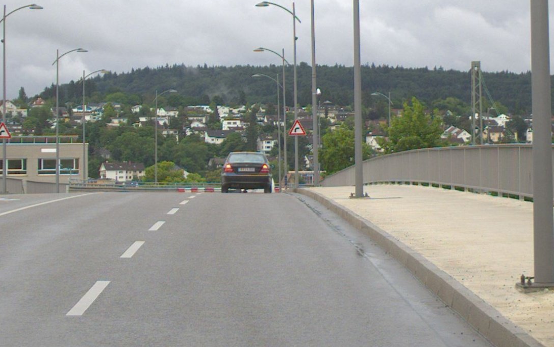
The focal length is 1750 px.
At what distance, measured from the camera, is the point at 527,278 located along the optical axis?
1382 centimetres

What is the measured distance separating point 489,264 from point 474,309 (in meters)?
2.85

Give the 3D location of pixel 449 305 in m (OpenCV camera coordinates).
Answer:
(1.30, 0.98, 13.21)

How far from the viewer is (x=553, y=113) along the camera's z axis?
13.7m

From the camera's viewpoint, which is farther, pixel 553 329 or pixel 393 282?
pixel 393 282

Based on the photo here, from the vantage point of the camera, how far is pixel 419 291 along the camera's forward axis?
14916 mm

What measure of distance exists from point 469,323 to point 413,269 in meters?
5.92

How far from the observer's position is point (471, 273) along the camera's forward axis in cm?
1464

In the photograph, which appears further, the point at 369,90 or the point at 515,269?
the point at 369,90

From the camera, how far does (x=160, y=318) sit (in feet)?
39.7

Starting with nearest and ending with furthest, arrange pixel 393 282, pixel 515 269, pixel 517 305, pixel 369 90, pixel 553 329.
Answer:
pixel 553 329 < pixel 517 305 < pixel 515 269 < pixel 393 282 < pixel 369 90

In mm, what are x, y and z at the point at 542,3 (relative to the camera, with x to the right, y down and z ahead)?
(2073, -1317, 13622)

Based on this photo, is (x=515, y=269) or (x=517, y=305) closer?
(x=517, y=305)

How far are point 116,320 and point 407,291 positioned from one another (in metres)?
3.67

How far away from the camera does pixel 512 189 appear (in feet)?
106

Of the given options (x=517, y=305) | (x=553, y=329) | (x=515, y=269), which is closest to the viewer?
(x=553, y=329)

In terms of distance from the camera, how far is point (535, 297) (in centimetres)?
1220

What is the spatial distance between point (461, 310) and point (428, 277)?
128 inches

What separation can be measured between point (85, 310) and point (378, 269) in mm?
5732

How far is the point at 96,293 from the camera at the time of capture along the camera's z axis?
1435cm

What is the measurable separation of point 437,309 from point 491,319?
0.87m

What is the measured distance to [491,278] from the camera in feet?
46.3

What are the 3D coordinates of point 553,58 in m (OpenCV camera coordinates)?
(2.16, -0.89, 13.70)
